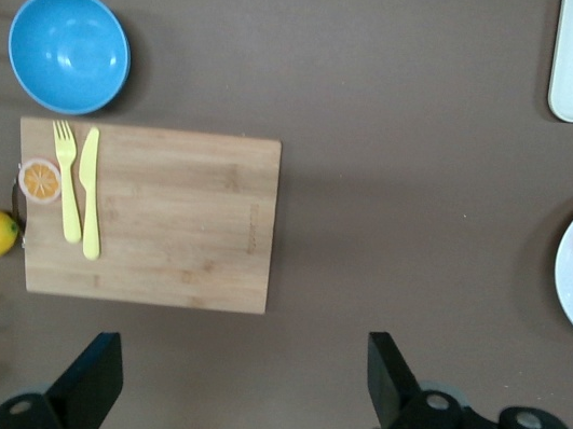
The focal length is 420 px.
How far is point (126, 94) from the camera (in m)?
0.53
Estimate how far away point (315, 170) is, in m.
0.54
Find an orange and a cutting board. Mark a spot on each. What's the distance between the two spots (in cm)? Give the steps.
Orange: at (39, 176), depth ≈ 53.3 cm
Cutting board: at (186, 201), depth ≈ 54.1 cm
Offset in the image plane ≈ 19.0 cm
Depth offset = 54.1 - 53.3 = 0.8 cm
Total distance = sqrt(offset in the image plane^2 + depth offset^2) = sqrt(19.0^2 + 0.8^2) = 19.0 cm
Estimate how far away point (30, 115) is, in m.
0.53
